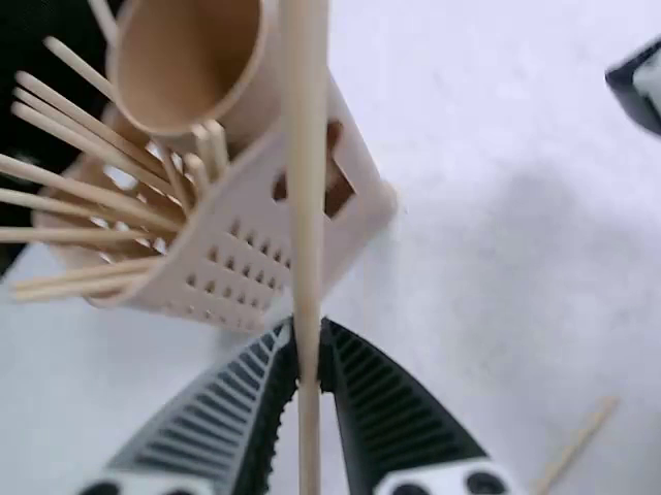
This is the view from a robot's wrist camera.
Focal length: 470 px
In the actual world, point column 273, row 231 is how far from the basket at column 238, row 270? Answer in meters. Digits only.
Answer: 0.030
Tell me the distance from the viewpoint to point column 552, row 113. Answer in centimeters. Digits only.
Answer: 31.0
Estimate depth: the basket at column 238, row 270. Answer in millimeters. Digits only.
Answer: 258
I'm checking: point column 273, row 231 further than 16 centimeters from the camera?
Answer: Yes.
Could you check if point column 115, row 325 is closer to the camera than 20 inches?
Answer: Yes.
